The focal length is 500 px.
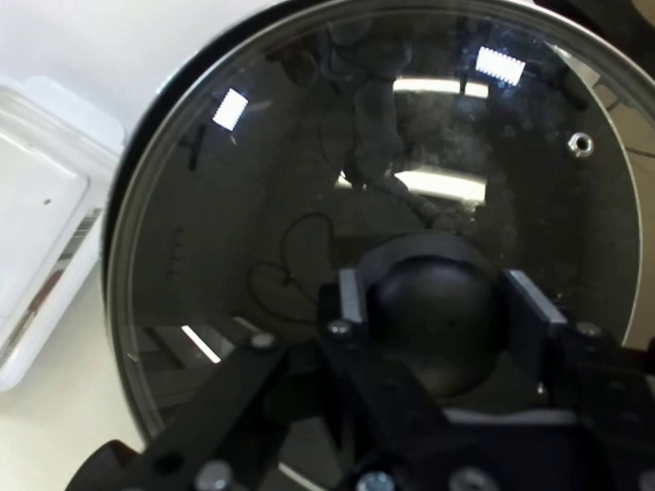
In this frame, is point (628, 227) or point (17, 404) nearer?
point (628, 227)

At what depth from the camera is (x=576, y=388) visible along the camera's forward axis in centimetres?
10.6

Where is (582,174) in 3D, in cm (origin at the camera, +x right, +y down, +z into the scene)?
(10.7, -3.0, 20.9)

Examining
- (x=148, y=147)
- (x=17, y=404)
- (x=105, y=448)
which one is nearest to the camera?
(x=148, y=147)

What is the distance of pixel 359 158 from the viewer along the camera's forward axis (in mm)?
208

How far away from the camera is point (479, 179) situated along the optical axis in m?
0.207

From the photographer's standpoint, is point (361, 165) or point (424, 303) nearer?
point (424, 303)

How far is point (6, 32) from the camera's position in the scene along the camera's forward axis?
28.3 cm

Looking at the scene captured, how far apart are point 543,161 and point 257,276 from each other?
0.129 meters

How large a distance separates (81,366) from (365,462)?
0.272 meters

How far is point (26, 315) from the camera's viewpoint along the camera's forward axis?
252 millimetres

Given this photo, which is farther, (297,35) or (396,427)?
(297,35)

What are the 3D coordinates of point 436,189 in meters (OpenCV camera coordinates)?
(0.045, -0.023, 0.207)

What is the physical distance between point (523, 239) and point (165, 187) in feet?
0.498

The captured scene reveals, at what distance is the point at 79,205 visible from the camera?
23.5cm

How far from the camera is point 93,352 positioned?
1.014 ft

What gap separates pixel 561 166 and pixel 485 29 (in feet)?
0.213

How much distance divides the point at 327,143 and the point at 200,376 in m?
0.112

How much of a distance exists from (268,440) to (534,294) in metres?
0.087

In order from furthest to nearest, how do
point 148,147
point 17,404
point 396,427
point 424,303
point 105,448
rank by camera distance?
point 17,404 > point 105,448 > point 148,147 > point 424,303 > point 396,427

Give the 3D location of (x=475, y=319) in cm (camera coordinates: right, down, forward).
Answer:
(4.8, 2.4, 16.0)

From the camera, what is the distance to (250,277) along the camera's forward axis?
212mm

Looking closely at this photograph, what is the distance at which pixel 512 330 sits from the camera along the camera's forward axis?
0.517 feet
